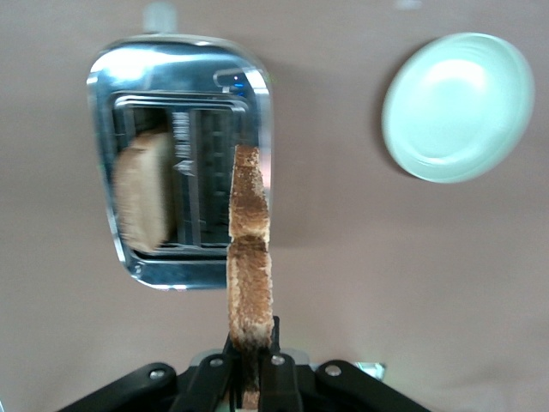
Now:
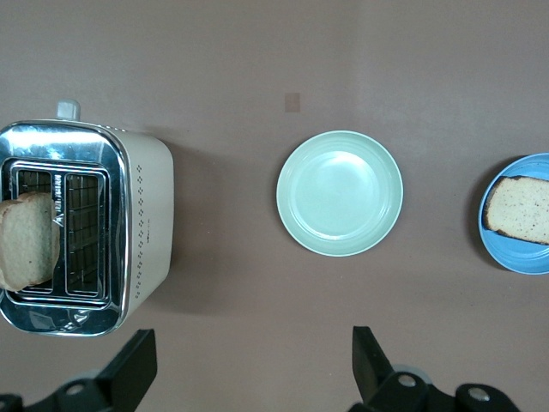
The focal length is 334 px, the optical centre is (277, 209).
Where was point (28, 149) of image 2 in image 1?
[139, 80]
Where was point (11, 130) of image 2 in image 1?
[112, 54]
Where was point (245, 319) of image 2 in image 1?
[338, 249]
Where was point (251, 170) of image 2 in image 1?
[351, 87]
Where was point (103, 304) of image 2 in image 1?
hidden
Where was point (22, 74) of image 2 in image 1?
out of view
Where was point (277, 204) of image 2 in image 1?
[382, 129]
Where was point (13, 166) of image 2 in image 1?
[121, 104]
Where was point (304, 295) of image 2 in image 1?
[399, 221]
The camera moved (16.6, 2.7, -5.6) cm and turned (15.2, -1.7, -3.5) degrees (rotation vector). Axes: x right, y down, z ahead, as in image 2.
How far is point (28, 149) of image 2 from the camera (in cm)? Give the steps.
In image 1: (139, 80)
Lens distortion: small
With the camera's turn undone = (139, 80) rotated by (-15.2, 1.7, 3.5) degrees = (164, 168)
Disparity in x = 164 - 28 = 136 px
Pixels from centre = 164 - 277 = -113 px
Depth = (focal length × move right - pixels from centre × move ahead) / disparity = (334 × 16.6 - (-113) × (-5.6)) / 136 = (5544.4 - 632.8) / 136 = 4911.6 / 136 = 36.1 cm
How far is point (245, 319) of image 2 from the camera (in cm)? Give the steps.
In image 1: (338, 249)
Lens distortion: small
With the camera's turn undone = (338, 249) rotated by (-15.2, 1.7, 3.5) degrees = (348, 349)
Disparity in x = 348 - 245 = 103 px
Pixels from centre = 348 - 277 = 71 px
Depth = (focal length × move right - pixels from centre × move ahead) / disparity = (334 × 16.6 - 71 × (-5.6)) / 103 = (5544.4 - (-397.6)) / 103 = 5942 / 103 = 57.7 cm
